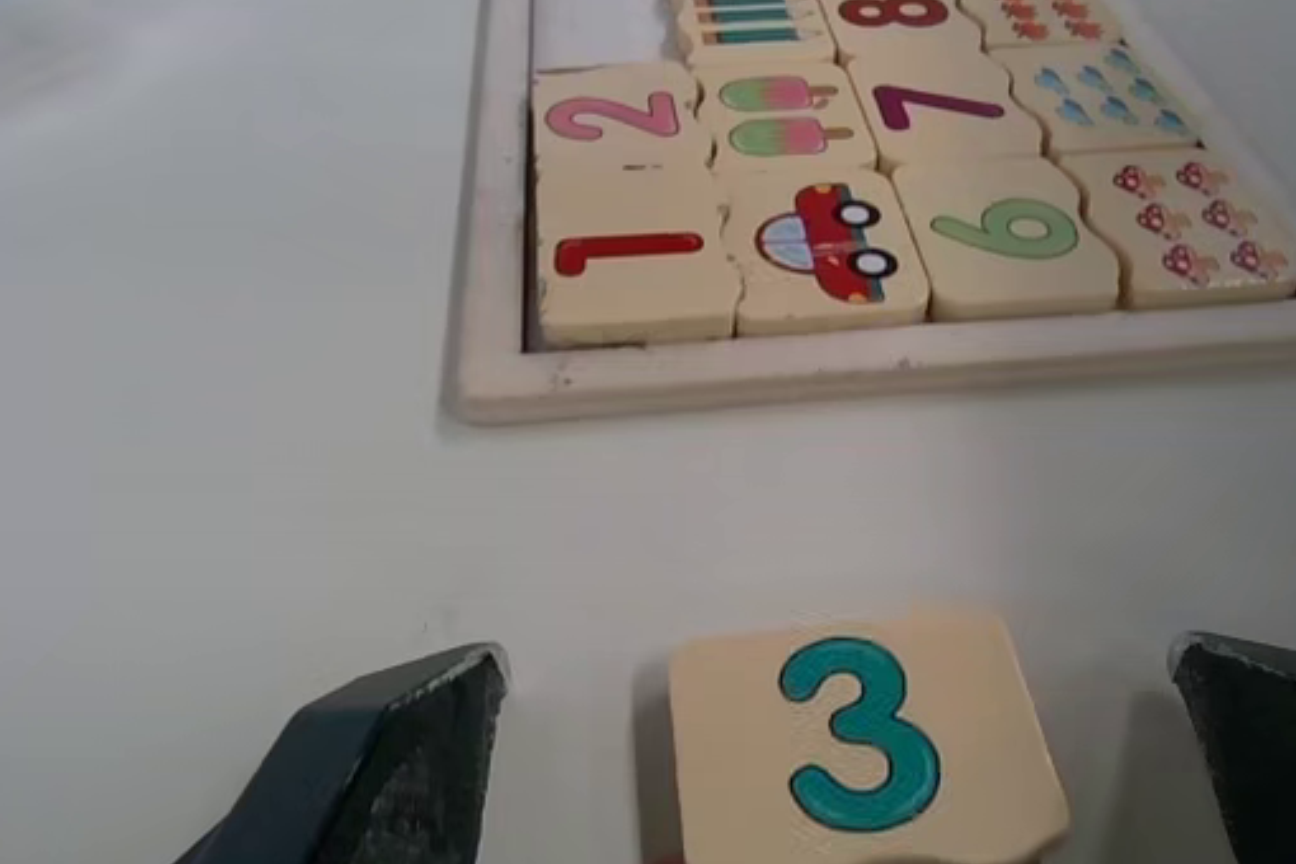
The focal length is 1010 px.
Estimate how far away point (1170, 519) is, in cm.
12.0
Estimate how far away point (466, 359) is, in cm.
13.1
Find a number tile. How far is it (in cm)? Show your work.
Position in the image: (634, 270)
Edges: (536, 257), (724, 253)
Size in the image = √((724 - 536)² + (257 - 253)²) = 188 px
Physical size ≈ 2.6 cm
Depth = focal length · physical size / size in the image = 1010 · 2.6 / 188 = 14.0 cm
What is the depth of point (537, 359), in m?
0.13
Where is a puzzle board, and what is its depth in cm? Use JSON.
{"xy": [921, 321], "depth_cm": 13.7}
